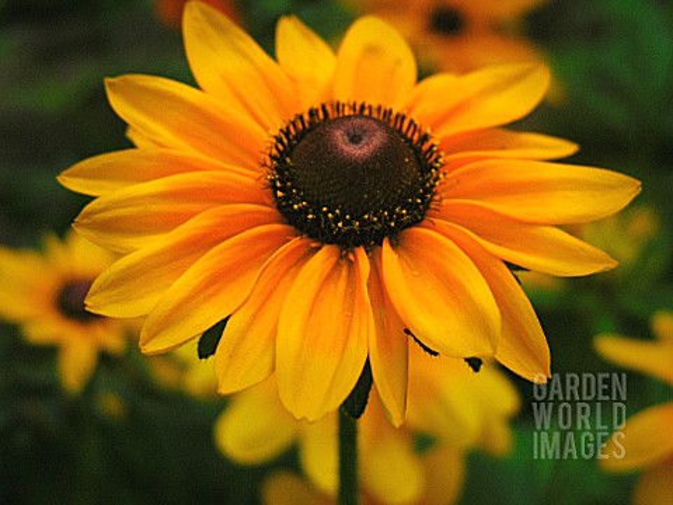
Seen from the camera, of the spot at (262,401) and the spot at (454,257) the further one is the spot at (262,401).
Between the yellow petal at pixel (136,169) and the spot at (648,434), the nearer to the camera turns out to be the yellow petal at pixel (136,169).
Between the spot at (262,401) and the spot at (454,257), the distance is 8.1 cm.
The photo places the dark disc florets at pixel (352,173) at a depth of 22.9 cm.
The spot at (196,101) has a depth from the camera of 23.5 cm.
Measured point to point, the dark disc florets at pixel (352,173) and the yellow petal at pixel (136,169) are 2.9 cm apart.
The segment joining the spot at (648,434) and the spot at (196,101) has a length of 9.3 cm.
